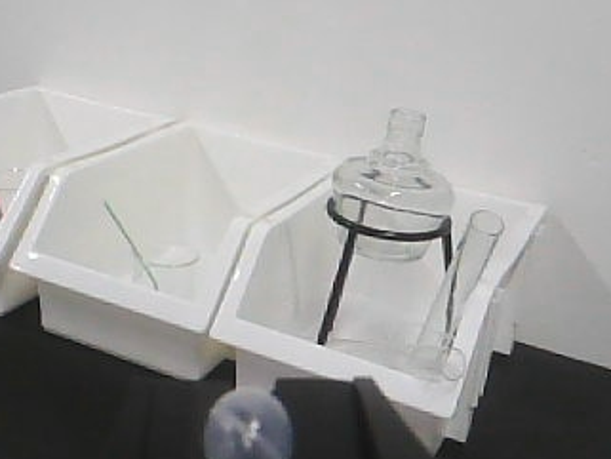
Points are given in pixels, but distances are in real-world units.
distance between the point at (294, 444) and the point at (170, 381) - 540 mm.
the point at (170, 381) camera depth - 631 mm.
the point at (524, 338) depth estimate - 743 mm.
